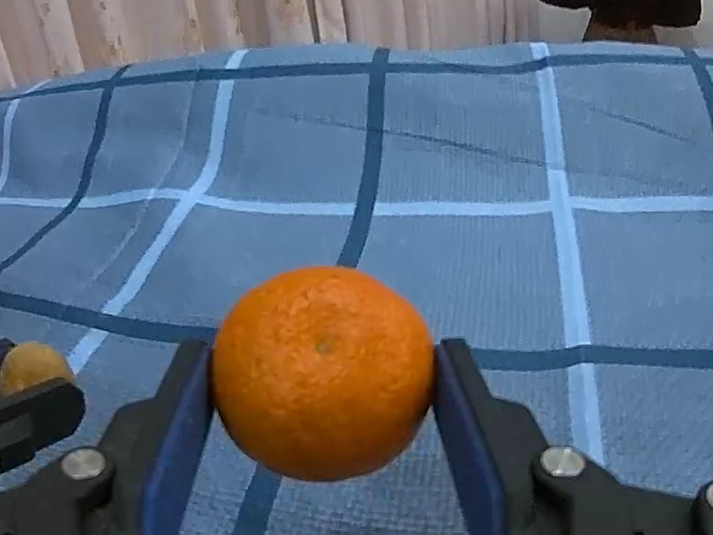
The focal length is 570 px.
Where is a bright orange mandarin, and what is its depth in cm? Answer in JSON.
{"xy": [323, 372], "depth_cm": 10.0}
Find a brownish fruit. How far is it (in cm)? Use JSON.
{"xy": [35, 365], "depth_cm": 15.2}
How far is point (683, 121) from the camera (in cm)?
27.5
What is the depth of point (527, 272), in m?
0.243
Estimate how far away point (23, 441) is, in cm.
12.3
